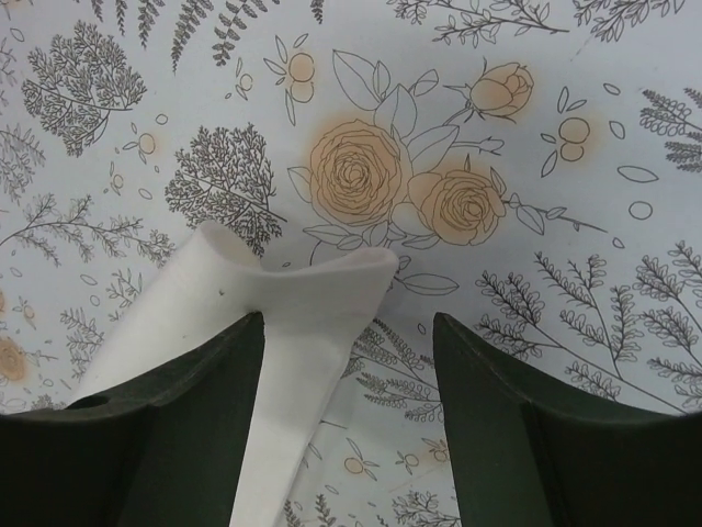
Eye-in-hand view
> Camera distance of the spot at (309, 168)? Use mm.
167 mm.
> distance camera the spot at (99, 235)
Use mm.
213 mm.
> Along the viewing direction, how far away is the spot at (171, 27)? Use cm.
17.4 cm.
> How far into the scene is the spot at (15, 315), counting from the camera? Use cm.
25.0 cm.
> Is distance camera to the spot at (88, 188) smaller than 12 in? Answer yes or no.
Yes.
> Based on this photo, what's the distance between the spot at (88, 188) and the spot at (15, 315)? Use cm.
10.4 cm.
